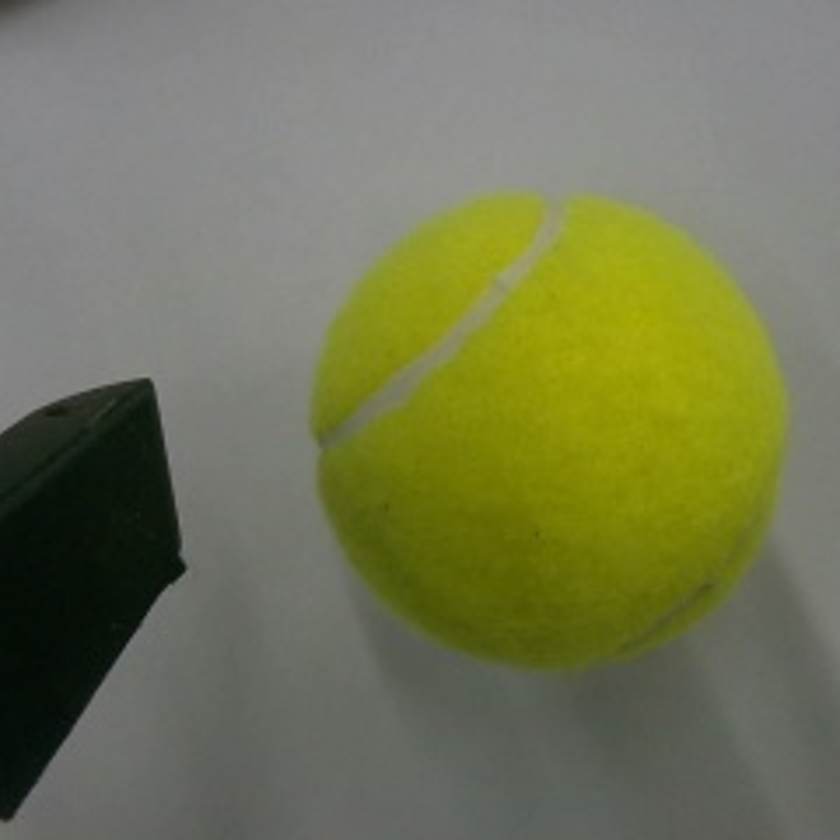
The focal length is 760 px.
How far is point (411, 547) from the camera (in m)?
0.09
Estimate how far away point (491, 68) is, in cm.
16.0
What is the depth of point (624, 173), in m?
0.15
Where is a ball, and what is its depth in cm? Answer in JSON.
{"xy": [551, 428], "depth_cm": 8.0}
